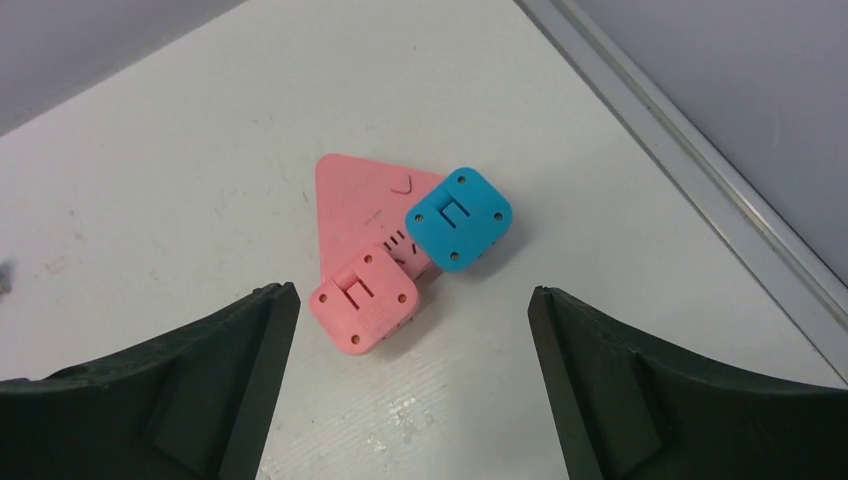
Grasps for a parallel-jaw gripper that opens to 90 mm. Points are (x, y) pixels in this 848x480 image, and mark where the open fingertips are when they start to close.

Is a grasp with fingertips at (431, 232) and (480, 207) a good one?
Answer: No

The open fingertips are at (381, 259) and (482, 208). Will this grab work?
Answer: No

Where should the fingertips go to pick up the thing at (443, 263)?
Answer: [[418, 271], [506, 193]]

